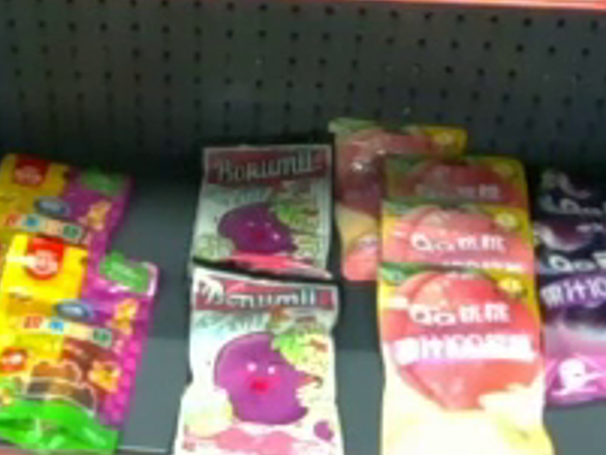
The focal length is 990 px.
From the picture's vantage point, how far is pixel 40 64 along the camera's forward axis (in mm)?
820

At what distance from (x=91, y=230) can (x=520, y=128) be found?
1.207 feet

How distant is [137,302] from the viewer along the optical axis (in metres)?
0.744

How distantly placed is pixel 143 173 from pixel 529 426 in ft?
1.220

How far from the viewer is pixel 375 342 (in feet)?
2.401

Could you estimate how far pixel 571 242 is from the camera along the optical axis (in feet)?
2.617

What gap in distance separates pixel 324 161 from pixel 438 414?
0.243 meters

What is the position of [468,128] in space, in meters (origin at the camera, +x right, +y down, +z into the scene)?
(0.136, -0.086, 0.861)

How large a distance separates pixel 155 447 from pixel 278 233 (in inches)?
7.99

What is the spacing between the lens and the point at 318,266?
2.519 feet

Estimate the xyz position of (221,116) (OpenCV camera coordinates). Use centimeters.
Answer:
(-7.2, -9.7, 85.3)

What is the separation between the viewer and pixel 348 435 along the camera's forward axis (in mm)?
682

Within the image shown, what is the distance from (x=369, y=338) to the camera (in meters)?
0.733

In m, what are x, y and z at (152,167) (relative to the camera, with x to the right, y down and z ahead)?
(-0.134, -0.053, 0.859)

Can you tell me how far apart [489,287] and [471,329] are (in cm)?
4.1

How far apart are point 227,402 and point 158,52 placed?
0.301 metres

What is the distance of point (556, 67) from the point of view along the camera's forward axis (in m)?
0.821

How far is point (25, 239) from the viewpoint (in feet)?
2.501
